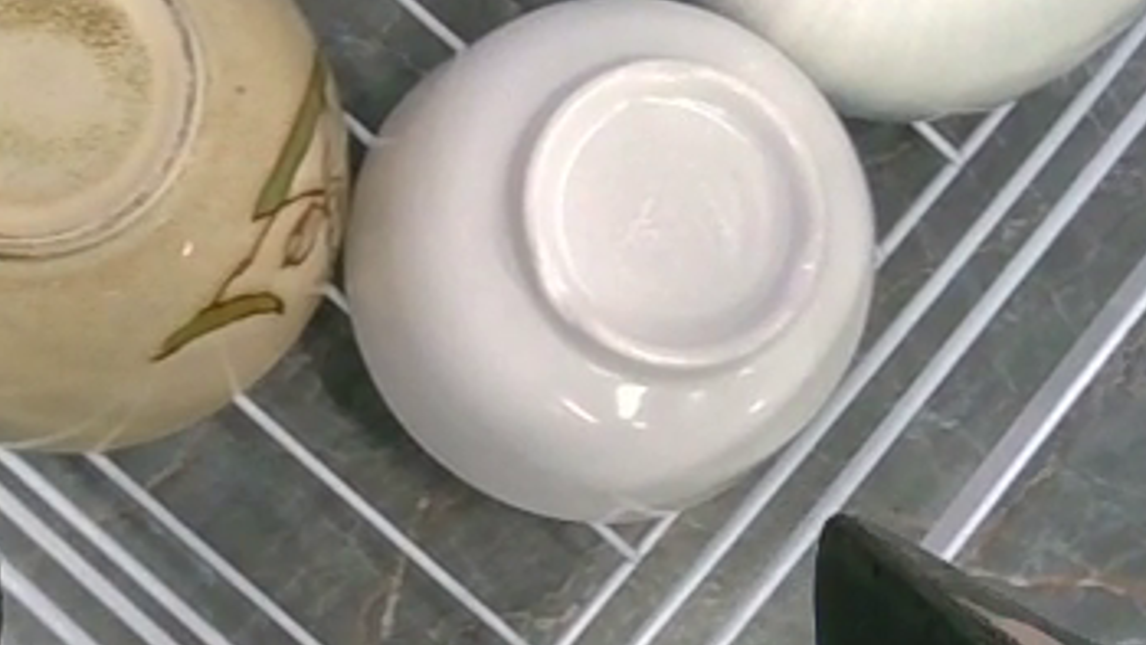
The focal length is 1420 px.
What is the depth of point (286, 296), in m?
0.27
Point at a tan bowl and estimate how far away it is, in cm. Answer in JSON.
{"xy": [54, 96], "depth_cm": 24.0}
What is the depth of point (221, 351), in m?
0.27
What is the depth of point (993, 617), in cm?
11.4
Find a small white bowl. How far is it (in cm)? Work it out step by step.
Pixel: (613, 230)
Edge pixels: (388, 405), (830, 111)
Span in pixels = √((830 - 388)² + (405 - 111)²) = 531 px
True span ≈ 10.4 cm
Depth = focal length · true span / span in pixels = 1420 · 10.4 / 531 = 27.8 cm
